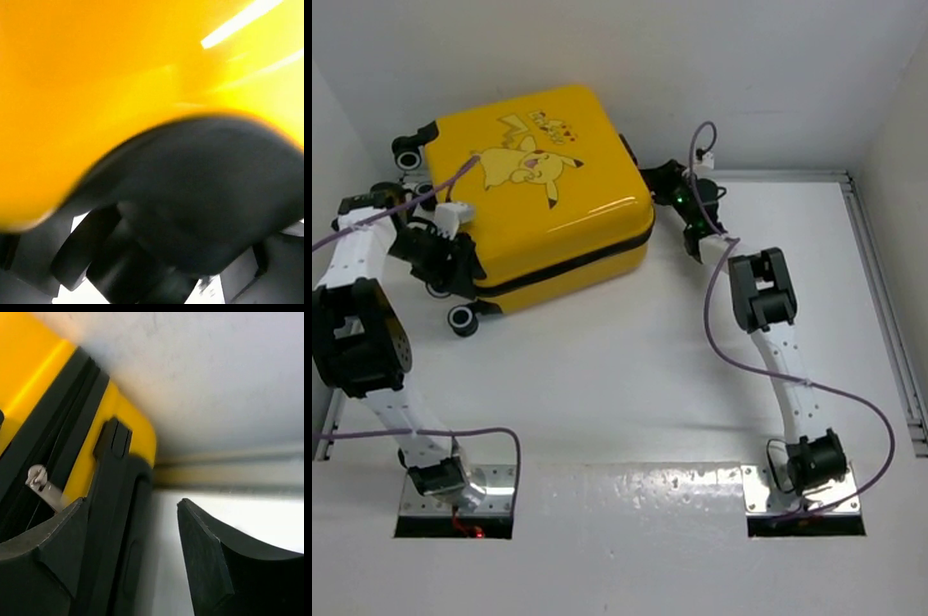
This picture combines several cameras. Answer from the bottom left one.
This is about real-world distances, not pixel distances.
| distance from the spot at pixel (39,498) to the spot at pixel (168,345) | 15.0 cm |
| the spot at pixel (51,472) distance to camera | 14.7 cm |
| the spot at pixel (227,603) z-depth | 7.3 cm |
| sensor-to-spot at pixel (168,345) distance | 19.9 cm |
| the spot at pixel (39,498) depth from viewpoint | 13.7 cm |
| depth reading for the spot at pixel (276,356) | 17.2 cm |
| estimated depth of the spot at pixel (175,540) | 21.0 cm |
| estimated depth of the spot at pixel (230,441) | 23.6 cm |
